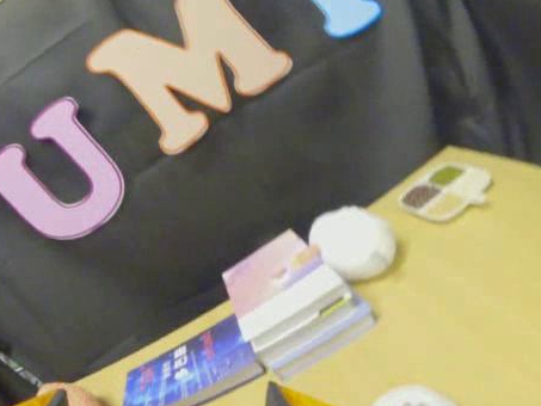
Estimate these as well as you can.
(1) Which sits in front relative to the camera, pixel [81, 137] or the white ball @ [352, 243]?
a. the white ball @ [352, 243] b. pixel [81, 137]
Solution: a.
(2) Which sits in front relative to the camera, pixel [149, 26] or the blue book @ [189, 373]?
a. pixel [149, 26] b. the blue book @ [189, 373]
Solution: b.
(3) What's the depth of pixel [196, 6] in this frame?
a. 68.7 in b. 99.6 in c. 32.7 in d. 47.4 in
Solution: c.
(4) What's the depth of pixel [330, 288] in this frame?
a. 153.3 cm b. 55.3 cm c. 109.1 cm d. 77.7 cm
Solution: b.
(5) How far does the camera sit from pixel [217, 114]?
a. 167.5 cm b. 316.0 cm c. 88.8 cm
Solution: c.
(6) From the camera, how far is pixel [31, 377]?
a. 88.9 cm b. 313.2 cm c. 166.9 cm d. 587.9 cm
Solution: a.
